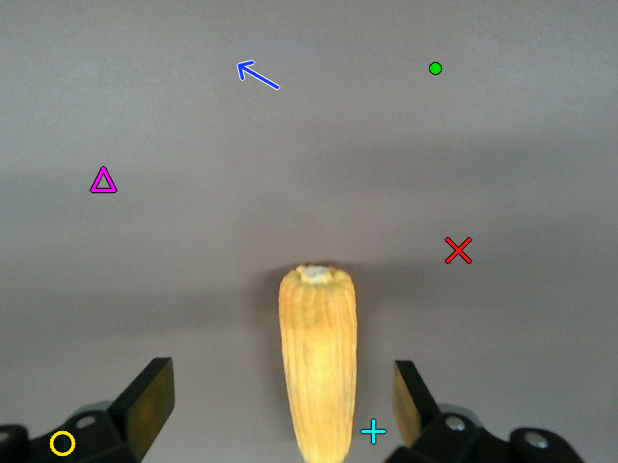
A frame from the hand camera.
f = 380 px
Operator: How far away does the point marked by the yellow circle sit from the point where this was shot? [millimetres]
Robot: Depth: 98 mm.
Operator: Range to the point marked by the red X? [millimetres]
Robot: Depth: 260 mm.
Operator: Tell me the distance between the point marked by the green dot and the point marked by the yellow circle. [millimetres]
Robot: I get 247 mm.
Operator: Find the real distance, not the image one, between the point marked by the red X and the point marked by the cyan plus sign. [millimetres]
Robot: Around 166 mm, point to point.
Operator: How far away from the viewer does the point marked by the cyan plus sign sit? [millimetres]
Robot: Around 306 mm.
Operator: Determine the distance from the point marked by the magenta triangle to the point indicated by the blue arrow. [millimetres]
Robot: I'd say 117 mm.
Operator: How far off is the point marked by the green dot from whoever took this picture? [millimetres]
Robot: It's roughly 226 mm from the lens.
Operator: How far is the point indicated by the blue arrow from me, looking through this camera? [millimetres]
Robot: I'd say 225 mm.
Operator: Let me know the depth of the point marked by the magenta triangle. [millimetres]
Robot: About 245 mm from the camera.
